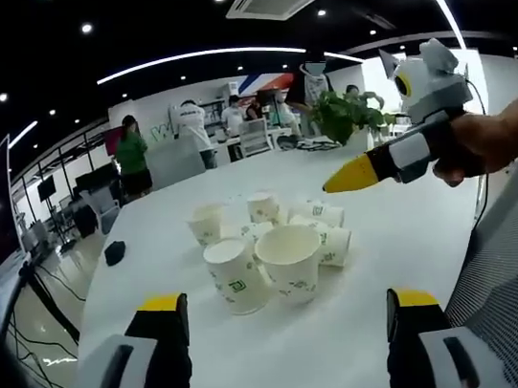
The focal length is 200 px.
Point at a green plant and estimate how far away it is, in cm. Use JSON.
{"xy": [337, 116], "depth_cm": 76.2}
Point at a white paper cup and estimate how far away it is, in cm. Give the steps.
Location: (286, 249)
Endpoints: (263, 264), (317, 264)
Span in the image = 317 - 263 = 54 px
Physical span ≈ 5.7 cm
Distance = focal length · physical span / span in the image = 200 · 5.7 / 54 = 21.1 cm
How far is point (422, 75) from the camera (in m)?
0.129
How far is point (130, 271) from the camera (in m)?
0.326
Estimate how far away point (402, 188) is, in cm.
46.5
